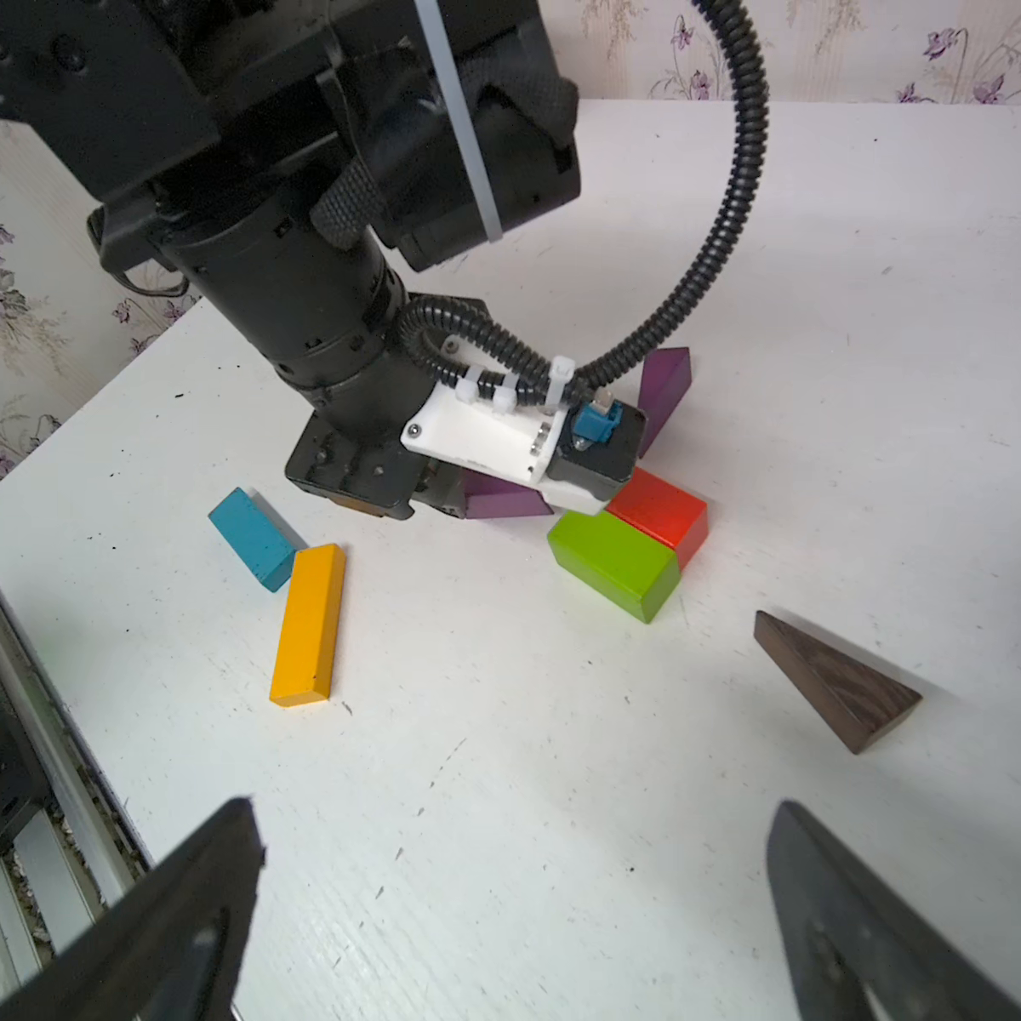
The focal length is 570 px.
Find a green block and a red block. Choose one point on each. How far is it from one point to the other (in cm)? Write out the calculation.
Green block: at (609, 555), depth ≈ 28.8 cm
Red block: at (649, 504), depth ≈ 29.5 cm
Difference in the image plane ≈ 3.2 cm
Depth difference = 29.5 − 28.8 = 0.7 cm
Total distance = √(difference in the image plane² + depth difference²) = √(3.2² + 0.7²) = 3.3 cm
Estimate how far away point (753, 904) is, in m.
0.221
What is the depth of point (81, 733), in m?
0.364
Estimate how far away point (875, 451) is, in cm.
30.6
